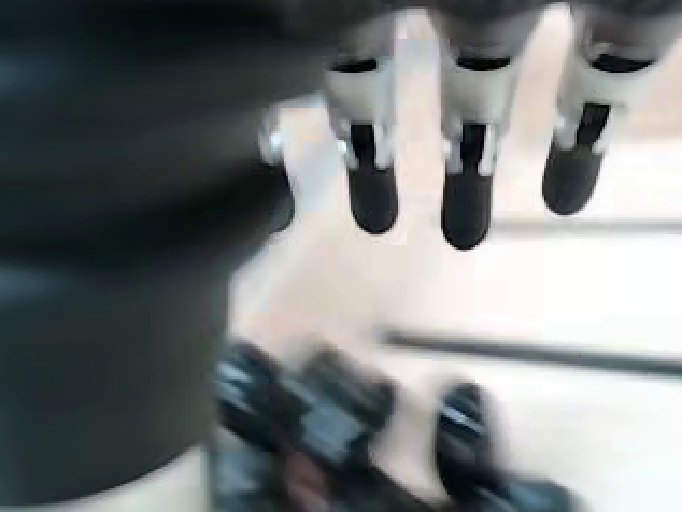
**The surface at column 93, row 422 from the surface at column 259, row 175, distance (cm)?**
Roughly 2.8 centimetres.

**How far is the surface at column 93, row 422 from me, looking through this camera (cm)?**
About 6.5 centimetres.

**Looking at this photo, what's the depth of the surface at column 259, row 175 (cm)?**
6.3 centimetres, roughly.

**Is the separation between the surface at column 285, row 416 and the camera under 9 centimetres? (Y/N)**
N

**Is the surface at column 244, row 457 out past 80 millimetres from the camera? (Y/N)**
Y

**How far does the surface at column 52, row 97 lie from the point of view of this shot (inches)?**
It's roughly 1.9 inches from the lens.

